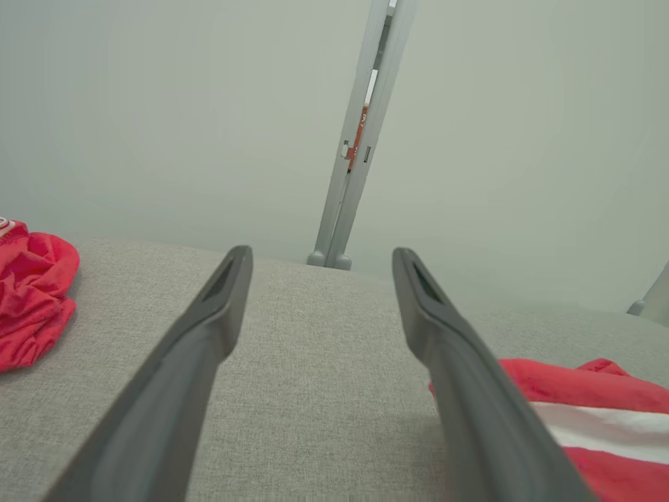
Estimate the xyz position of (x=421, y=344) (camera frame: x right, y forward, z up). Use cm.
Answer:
(2.1, 8.2, -2.2)

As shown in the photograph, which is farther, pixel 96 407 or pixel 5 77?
pixel 5 77

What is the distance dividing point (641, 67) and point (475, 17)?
1.345 feet

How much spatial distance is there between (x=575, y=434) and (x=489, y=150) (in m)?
0.665

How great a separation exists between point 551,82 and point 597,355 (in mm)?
572

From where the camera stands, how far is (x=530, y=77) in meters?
0.701

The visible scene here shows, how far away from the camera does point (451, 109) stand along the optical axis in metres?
0.705

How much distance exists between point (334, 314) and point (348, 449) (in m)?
0.150

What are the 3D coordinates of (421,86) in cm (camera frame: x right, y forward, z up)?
(17.2, 67.4, 32.8)

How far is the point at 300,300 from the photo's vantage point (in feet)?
1.252

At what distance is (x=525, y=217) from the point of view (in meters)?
0.855

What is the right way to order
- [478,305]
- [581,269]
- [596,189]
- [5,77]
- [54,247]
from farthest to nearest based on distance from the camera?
[581,269] > [596,189] > [5,77] > [478,305] > [54,247]

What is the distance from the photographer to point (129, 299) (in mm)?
316

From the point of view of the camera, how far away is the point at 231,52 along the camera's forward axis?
58.7 cm

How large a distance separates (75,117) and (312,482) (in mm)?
719

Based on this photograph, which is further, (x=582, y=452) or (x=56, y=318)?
(x=56, y=318)

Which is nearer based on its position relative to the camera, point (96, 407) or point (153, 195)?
point (96, 407)

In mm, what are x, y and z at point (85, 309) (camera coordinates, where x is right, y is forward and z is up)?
(-224, 290, -53)

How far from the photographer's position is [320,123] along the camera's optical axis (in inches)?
26.51

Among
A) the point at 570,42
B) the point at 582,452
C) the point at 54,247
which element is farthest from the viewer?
the point at 570,42

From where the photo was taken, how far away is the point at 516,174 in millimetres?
797

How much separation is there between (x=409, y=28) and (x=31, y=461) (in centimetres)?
76.2

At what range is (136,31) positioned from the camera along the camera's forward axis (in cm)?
54.3
